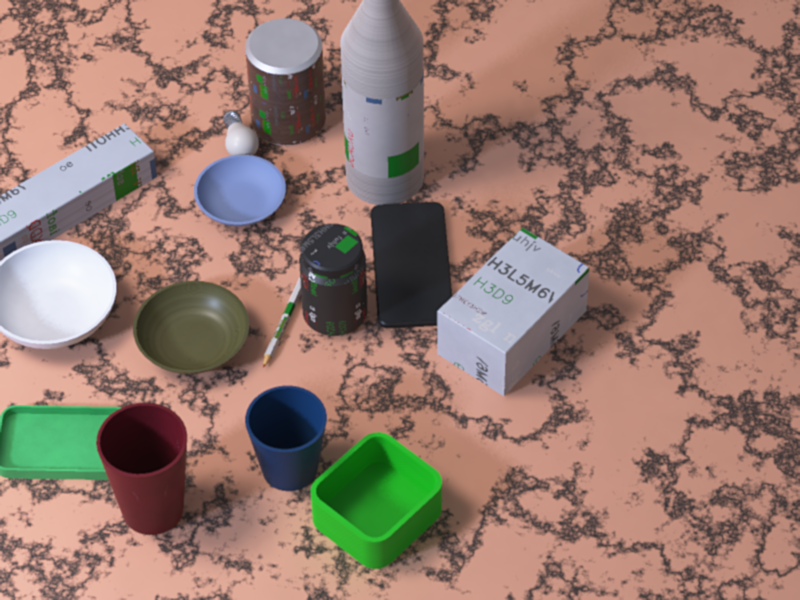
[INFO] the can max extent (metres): 0.13
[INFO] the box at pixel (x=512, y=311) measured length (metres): 0.14
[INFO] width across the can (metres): 0.07
